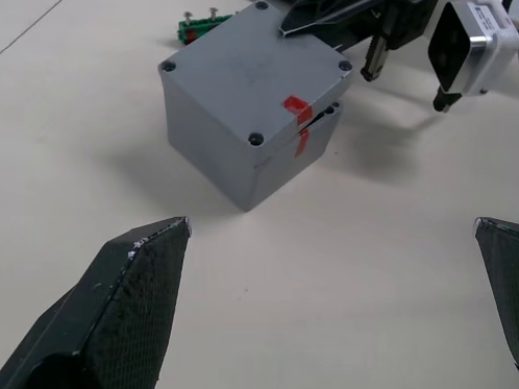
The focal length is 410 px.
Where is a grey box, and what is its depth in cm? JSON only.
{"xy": [252, 94], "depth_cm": 20.5}
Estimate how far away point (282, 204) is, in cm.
25.0
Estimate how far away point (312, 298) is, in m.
0.218
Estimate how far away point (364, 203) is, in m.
0.263
